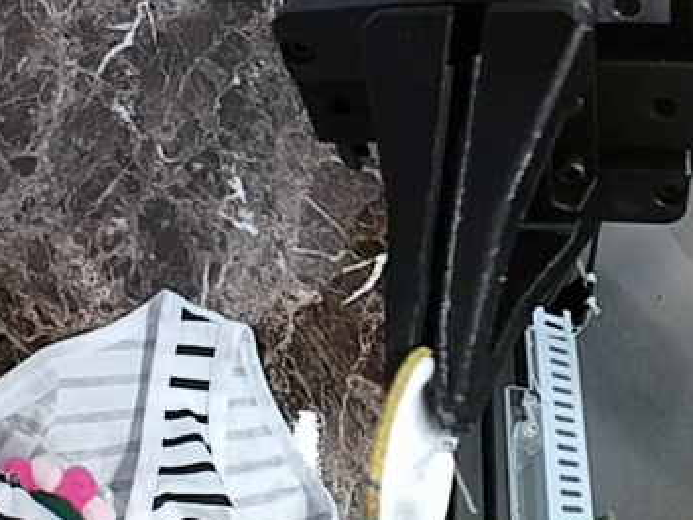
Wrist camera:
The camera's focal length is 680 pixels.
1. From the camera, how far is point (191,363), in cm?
Close to 33.8 centimetres.
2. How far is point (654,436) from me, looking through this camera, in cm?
Looks like 47.5 centimetres.
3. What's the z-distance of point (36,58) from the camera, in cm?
40.2 centimetres from the camera.
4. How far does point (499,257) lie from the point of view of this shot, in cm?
Approximately 11.5 centimetres.
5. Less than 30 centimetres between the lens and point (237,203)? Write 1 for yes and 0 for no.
0
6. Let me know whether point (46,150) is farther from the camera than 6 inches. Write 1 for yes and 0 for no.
1
